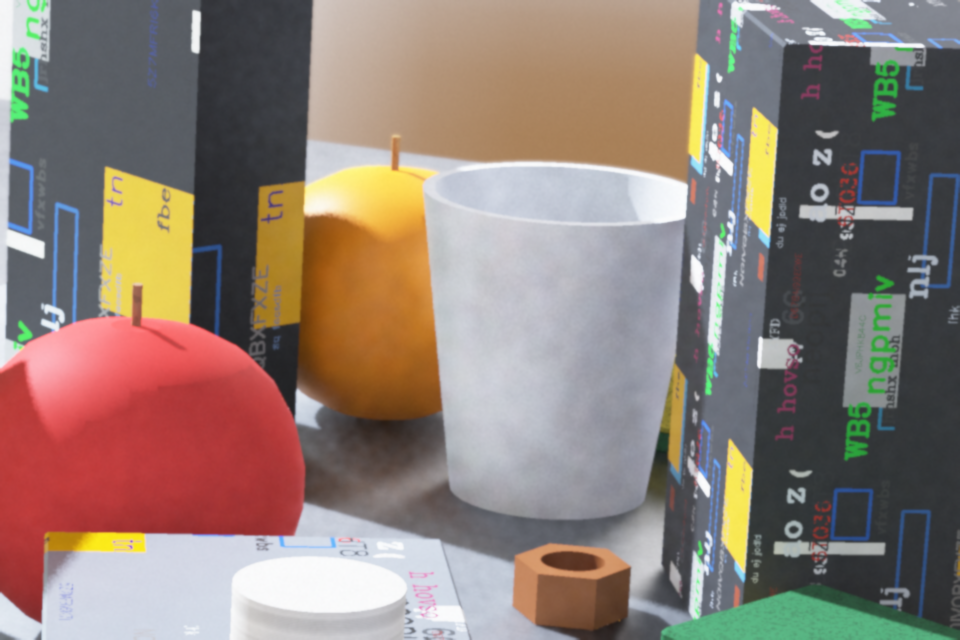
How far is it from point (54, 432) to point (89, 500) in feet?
0.060

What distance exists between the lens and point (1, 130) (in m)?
5.941

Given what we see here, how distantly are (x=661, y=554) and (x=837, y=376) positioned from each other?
0.134 metres

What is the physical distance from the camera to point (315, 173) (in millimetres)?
5754

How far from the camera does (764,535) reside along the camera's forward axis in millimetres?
895

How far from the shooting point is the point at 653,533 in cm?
102.5

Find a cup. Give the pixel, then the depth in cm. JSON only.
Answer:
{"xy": [553, 331], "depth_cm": 101.2}

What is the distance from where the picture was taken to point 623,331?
1016 millimetres

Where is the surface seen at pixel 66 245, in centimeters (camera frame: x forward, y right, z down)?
(109.2, -12.0, -2.2)

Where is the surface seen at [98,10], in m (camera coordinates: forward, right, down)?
(1.065, -0.108, -0.087)

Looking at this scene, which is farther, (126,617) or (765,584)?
(765,584)

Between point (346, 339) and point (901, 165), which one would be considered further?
point (346, 339)

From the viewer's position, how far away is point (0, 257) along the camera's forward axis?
512.0 centimetres

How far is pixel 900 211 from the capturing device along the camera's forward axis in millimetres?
879

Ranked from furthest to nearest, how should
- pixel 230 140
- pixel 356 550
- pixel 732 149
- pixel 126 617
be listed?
pixel 230 140
pixel 732 149
pixel 356 550
pixel 126 617

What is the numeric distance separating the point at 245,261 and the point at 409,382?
6.5cm

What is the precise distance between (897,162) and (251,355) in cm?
25.5

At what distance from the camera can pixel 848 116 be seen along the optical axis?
87.2 centimetres
